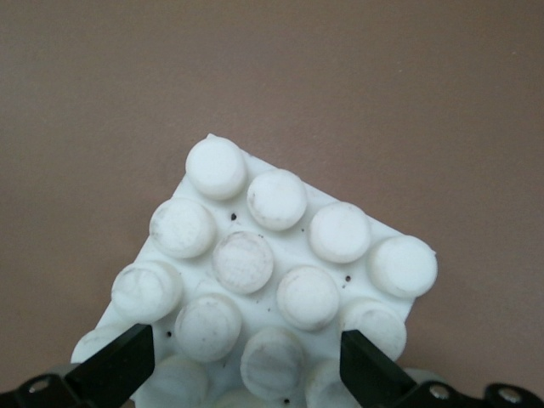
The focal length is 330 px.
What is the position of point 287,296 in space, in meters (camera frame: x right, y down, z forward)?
(0.006, 0.040, 0.145)

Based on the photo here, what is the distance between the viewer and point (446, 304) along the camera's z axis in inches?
6.47

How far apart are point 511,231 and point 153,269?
0.178 metres

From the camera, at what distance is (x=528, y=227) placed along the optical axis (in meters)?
0.169

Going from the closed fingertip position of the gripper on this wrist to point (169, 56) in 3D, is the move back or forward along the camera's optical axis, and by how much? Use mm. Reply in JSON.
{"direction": "forward", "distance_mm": 22}

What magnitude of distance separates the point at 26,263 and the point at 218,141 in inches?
4.74

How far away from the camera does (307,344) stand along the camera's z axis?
0.150m

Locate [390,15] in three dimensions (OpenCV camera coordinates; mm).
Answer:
(67, -108, 186)

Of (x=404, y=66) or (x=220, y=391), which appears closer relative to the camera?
(x=220, y=391)

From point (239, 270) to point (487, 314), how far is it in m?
0.126

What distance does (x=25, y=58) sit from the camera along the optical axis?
18.6cm

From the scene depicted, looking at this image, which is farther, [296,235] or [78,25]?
[78,25]

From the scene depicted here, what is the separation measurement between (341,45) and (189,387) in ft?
0.618

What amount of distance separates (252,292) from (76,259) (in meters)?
0.094

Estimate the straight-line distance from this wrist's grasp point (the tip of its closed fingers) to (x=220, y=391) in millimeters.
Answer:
32

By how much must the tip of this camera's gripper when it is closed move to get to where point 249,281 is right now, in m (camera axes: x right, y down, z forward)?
(0.000, -0.026, -0.018)

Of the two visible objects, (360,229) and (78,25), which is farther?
(78,25)

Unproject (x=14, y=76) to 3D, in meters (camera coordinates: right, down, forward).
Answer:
(-0.147, -0.073, 0.184)

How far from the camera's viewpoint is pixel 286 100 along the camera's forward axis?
0.588ft

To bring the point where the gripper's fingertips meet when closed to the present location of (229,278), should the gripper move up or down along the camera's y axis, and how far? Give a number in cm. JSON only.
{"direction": "up", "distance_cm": 2.7}

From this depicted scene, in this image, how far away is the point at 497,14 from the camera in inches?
7.41

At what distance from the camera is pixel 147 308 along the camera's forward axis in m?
0.139

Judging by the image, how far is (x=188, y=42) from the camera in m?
0.186

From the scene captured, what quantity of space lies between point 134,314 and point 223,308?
3.7 centimetres

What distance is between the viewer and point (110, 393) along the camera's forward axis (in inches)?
3.48
